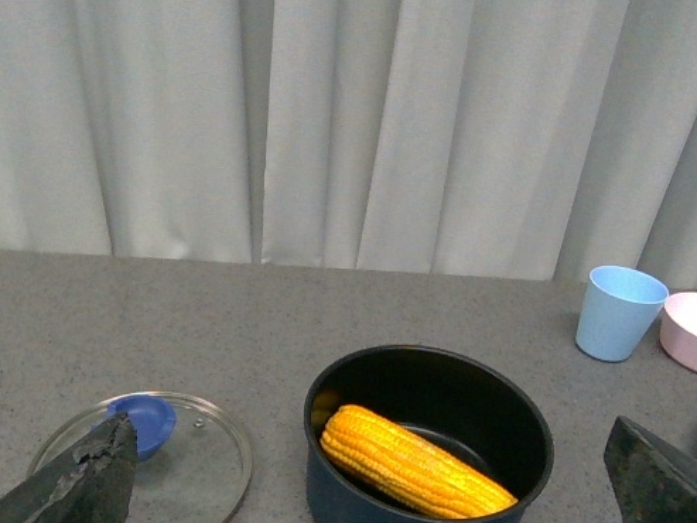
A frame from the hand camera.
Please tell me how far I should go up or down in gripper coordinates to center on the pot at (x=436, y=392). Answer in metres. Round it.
down: 0.21 m

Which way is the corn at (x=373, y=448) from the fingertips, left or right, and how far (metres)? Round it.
right: 0.03 m

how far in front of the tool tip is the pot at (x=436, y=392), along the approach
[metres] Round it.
0.30 m

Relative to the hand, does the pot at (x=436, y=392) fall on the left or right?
right

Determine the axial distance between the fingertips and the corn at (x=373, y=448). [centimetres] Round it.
22 cm

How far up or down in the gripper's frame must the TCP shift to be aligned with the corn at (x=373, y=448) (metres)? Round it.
down: 0.20 m

